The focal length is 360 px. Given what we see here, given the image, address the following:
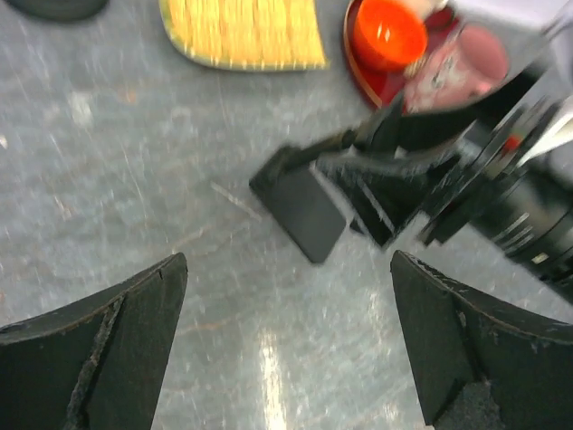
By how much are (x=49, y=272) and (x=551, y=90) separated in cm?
90.6

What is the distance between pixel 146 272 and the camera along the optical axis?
118mm

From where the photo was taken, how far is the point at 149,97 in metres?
0.406

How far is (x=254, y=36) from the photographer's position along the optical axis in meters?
0.471

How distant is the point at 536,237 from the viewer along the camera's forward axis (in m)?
0.189

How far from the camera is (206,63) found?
0.445 m

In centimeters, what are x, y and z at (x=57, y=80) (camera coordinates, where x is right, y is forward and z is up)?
(-24.2, 37.6, 14.3)

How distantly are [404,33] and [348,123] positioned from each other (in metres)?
0.171

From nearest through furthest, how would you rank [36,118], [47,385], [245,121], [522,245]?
[47,385] → [522,245] → [36,118] → [245,121]

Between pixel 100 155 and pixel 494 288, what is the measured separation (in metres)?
0.540

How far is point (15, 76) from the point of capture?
364mm

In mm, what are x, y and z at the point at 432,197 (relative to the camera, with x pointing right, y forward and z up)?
(77, 185, 9)

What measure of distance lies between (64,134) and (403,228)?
345mm

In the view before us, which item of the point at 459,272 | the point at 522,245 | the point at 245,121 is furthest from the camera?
the point at 459,272

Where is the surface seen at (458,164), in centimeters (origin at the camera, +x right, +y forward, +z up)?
(8.1, 16.5, 2.4)

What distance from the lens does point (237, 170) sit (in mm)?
418

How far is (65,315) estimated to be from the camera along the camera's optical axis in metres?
0.085

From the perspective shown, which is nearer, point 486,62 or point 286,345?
point 286,345

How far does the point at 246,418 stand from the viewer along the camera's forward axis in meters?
0.346

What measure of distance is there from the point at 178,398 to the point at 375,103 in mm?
434

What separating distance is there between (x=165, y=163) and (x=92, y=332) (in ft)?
1.096

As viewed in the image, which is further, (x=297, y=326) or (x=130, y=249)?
(x=297, y=326)

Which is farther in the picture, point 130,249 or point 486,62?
point 486,62
